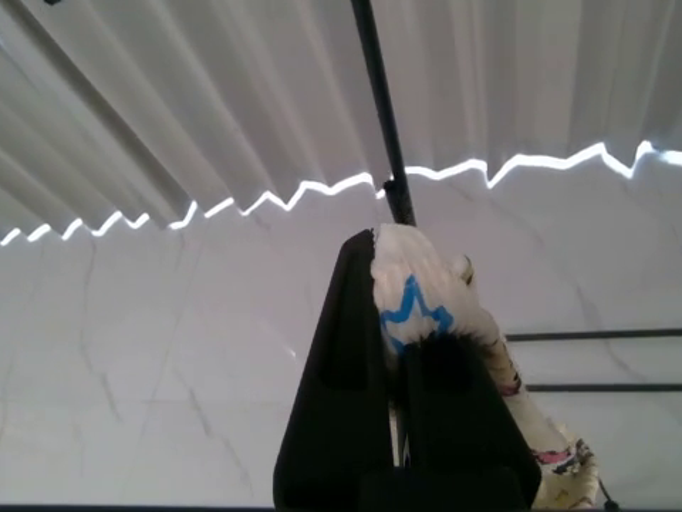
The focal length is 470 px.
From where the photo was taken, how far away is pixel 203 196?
1807 mm

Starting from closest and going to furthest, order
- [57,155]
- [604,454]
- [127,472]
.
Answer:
[604,454]
[127,472]
[57,155]

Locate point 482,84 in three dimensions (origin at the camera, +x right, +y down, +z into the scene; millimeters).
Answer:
(394, -480, 1299)

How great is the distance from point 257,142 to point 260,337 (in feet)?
2.134

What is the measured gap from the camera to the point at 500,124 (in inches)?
55.97

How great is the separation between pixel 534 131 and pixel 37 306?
1943 mm

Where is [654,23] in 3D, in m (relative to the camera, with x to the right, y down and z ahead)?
(0.754, -0.561, 1.115)

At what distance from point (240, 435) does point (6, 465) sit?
2.590 feet

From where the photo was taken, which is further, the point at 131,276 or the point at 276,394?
the point at 131,276

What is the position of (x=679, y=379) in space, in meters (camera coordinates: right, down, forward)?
(0.814, 0.296, 1.111)

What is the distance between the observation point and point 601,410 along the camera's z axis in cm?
111.9

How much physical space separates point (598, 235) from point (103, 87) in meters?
1.549

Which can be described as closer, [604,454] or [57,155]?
[604,454]

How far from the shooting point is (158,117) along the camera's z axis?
58.27 inches

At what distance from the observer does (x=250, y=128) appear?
151.2 cm

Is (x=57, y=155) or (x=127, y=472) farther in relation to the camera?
(x=57, y=155)

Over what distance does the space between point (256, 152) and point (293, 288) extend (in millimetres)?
482

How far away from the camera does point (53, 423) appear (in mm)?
1491

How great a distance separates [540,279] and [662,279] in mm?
308

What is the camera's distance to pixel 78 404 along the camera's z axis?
1.515m

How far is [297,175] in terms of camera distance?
1714mm

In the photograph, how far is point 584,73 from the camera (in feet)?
4.116

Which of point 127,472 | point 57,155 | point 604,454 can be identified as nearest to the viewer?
point 604,454
